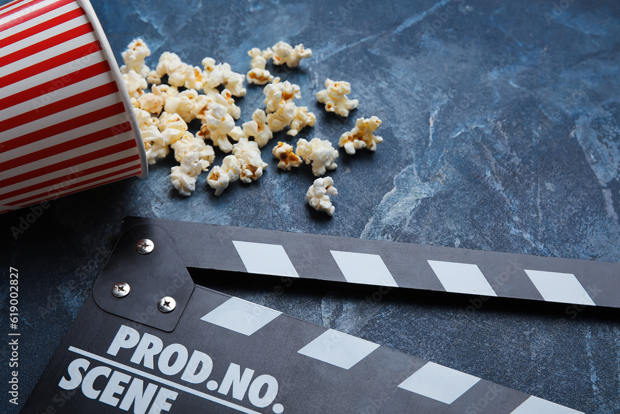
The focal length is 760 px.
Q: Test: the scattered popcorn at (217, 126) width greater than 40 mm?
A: No
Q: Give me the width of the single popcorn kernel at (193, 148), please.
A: 25 mm
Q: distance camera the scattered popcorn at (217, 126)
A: 457 mm
